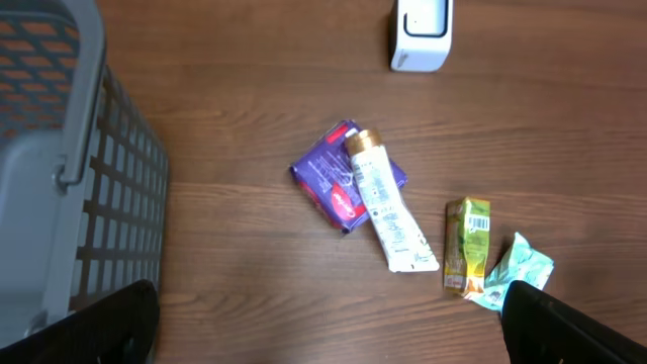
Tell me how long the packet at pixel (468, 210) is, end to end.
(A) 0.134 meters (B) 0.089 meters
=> (A) 0.134 meters
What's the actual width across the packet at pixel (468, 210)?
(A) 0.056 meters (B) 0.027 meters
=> (A) 0.056 meters
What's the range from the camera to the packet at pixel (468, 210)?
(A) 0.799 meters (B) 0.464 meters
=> (B) 0.464 meters
